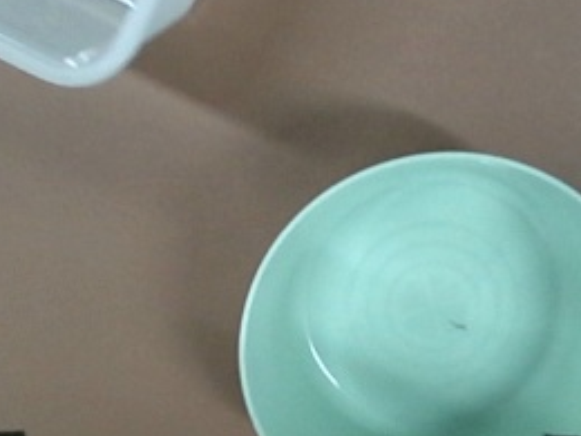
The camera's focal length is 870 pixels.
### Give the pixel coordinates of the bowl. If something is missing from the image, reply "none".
[448, 338]

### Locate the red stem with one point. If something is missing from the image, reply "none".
none

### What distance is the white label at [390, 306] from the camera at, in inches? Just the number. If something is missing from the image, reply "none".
none

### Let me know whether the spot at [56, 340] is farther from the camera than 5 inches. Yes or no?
yes

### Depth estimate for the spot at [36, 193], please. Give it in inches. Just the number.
11.5

